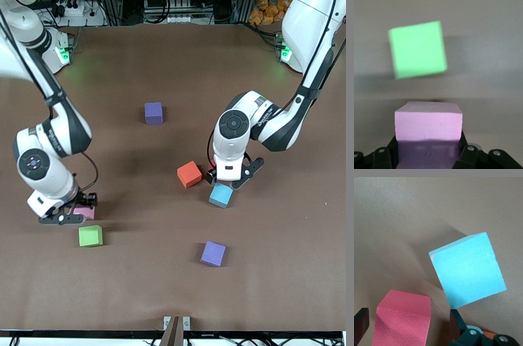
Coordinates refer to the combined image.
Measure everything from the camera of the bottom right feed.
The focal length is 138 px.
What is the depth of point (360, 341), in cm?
21.8
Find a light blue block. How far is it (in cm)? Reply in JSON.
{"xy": [466, 271], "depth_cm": 13.6}
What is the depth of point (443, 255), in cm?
13.6
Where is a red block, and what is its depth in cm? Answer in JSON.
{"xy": [403, 322], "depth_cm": 14.0}
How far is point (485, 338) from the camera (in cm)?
10.3
